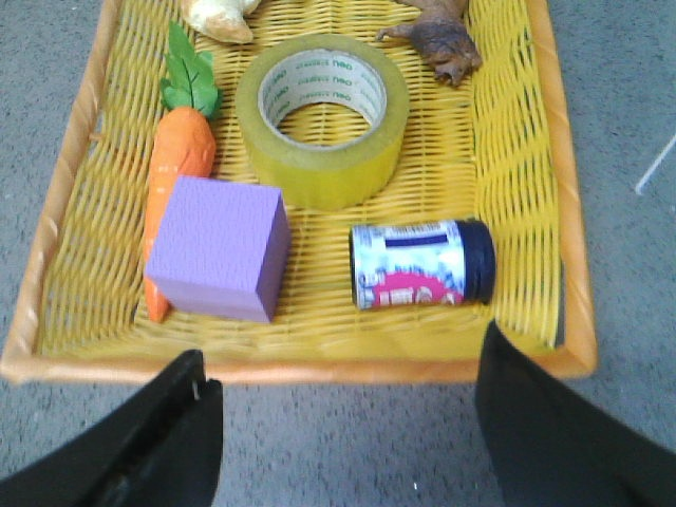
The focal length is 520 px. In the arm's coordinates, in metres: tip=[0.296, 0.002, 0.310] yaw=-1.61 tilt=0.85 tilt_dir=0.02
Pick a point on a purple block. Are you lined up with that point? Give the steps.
Purple block: pixel (217, 261)
Where the gripper would land if lowered straight down: (372, 467)
Offset right in the picture ≈ -0.075 m
Offset up in the picture ≈ 0.093 m
Picture right, in the arm's axes = (cos(yaw), sin(yaw)) = (cos(-1.61), sin(-1.61)) = (-0.039, -0.999)
Picture up, in the arm's axes = (-sin(yaw), cos(yaw)) = (0.999, -0.039)
Move = offset right × picture right + offset up × picture up = -0.075 × (-0.039, -0.999) + 0.093 × (0.999, -0.039) = (0.096, 0.071) m
Target = tip + move = (0.296, 0.002) + (0.096, 0.071) = (0.392, 0.073) m
Distance to move = √(0.096² + 0.071²) = 0.119 m
Lined up (within 0.02 m)? 0.119 ≥ 0.02, so no
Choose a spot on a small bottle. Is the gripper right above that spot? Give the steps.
Small bottle: pixel (439, 261)
Where the gripper would land if lowered straight down: (372, 467)
Offset right in the picture ≈ 0.042 m
Offset up in the picture ≈ 0.097 m
Picture right, in the arm's axes = (cos(yaw), sin(yaw)) = (cos(-1.61), sin(-1.61)) = (-0.039, -0.999)
Picture up, in the arm's axes = (-sin(yaw), cos(yaw)) = (0.999, -0.039)
Move = offset right × picture right + offset up × picture up = 0.042 × (-0.039, -0.999) + 0.097 × (0.999, -0.039) = (0.095, -0.046) m
Target = tip + move = (0.296, 0.002) + (0.095, -0.046) = (0.391, -0.044) m
Distance to move = √(0.095² + (-0.046)²) = 0.106 m
Lined up (within 0.02 m)? 0.106 ≥ 0.02, so no
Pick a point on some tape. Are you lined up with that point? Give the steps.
Tape: pixel (308, 69)
Where the gripper would land if lowered straight down: (372, 467)
Offset right in the picture ≈ -0.031 m
Offset up in the picture ≈ 0.248 m
Picture right, in the arm's axes = (cos(yaw), sin(yaw)) = (cos(-1.61), sin(-1.61)) = (-0.039, -0.999)
Picture up, in the arm's axes = (-sin(yaw), cos(yaw)) = (0.999, -0.039)
Move = offset right × picture right + offset up × picture up = -0.031 × (-0.039, -0.999) + 0.248 × (0.999, -0.039) = (0.249, 0.021) m
Target = tip + move = (0.296, 0.002) + (0.249, 0.021) = (0.545, 0.023) m
Distance to move = √(0.249² + 0.021²) = 0.250 m
Lined up (within 0.02 m)? 0.250 ≥ 0.02, so no
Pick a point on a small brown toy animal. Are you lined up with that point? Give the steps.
Small brown toy animal: pixel (437, 34)
Where the gripper would land if lowered straight down: (372, 467)
Offset right in the picture ≈ 0.060 m
Offset up in the picture ≈ 0.280 m
Picture right, in the arm's axes = (cos(yaw), sin(yaw)) = (cos(-1.61), sin(-1.61)) = (-0.039, -0.999)
Picture up, in the arm's axes = (-sin(yaw), cos(yaw)) = (0.999, -0.039)
Move = offset right × picture right + offset up × picture up = 0.060 × (-0.039, -0.999) + 0.280 × (0.999, -0.039) = (0.277, -0.071) m
Target = tip + move = (0.296, 0.002) + (0.277, -0.071) = (0.573, -0.069) m
Distance to move = √(0.277² + (-0.071)²) = 0.286 m
Lined up (within 0.02 m)? 0.286 ≥ 0.02, so no
